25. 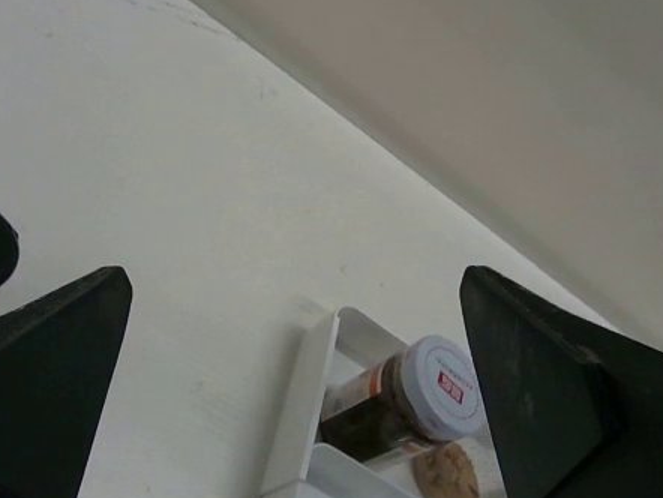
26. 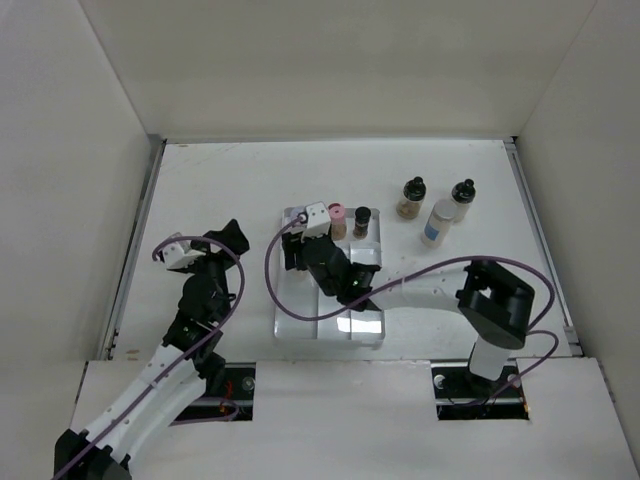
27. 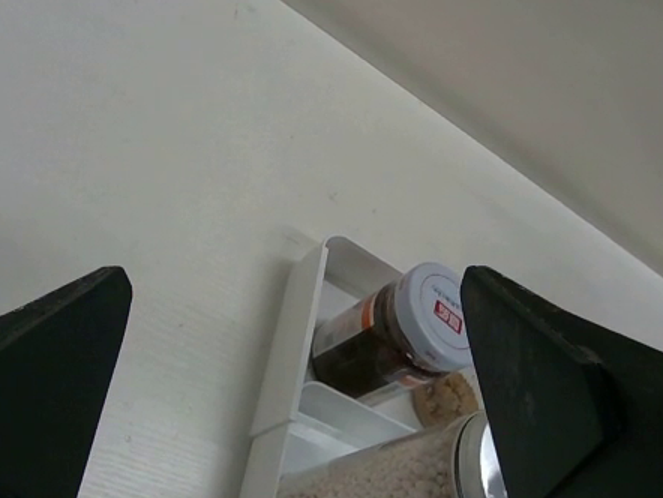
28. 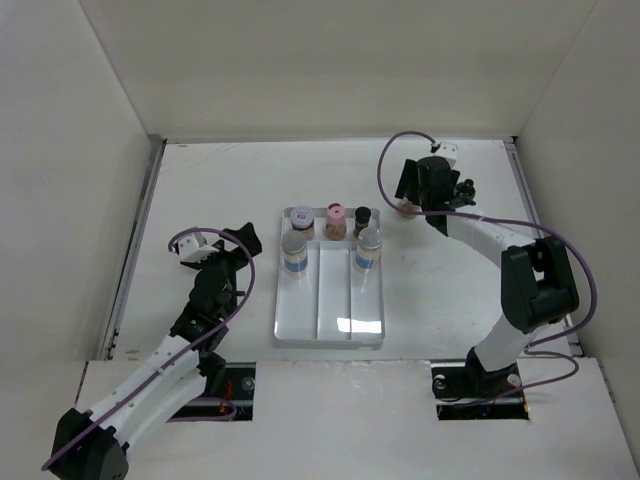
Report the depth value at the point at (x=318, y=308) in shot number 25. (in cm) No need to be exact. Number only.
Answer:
46
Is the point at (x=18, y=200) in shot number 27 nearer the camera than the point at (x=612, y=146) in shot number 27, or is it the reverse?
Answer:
point at (x=18, y=200) in shot number 27
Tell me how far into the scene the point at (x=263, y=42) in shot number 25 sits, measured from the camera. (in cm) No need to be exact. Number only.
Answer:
64
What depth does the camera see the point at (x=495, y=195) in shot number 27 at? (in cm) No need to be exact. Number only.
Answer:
64
